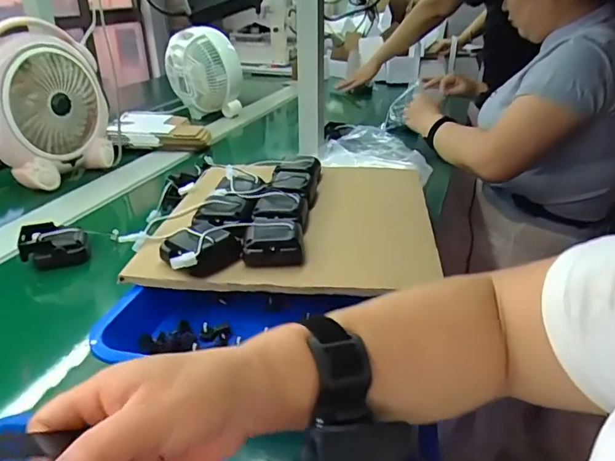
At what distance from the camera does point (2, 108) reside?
80.2 centimetres

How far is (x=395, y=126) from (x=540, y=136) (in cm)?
39.5

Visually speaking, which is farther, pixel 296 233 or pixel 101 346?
pixel 296 233

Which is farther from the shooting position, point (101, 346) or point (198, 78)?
point (198, 78)

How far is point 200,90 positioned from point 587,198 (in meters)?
0.964

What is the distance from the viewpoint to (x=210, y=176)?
695 mm

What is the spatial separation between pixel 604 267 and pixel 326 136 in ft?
2.734

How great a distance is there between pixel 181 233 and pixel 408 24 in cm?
103.1

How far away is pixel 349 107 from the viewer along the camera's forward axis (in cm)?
165.0

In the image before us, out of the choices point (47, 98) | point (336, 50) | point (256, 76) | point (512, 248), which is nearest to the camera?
point (47, 98)

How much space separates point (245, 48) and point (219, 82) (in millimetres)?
998

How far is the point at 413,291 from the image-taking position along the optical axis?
0.347 m

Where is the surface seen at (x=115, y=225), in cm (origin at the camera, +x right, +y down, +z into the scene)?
(-41.0, -1.1, 104.1)

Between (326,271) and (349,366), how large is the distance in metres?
0.714

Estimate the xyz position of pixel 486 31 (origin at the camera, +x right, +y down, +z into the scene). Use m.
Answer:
(0.607, -0.676, 1.652)

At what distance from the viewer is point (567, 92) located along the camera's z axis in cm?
82.9

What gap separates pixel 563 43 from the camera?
83.8 cm

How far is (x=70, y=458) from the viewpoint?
21.5 cm

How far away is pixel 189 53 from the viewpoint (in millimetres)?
1285

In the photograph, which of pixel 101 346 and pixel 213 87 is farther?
pixel 213 87

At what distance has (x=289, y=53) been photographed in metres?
2.188

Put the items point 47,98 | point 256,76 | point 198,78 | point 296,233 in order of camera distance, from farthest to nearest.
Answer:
point 256,76
point 198,78
point 47,98
point 296,233

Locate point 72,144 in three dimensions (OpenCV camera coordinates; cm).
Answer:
(-48.0, -17.5, 99.5)
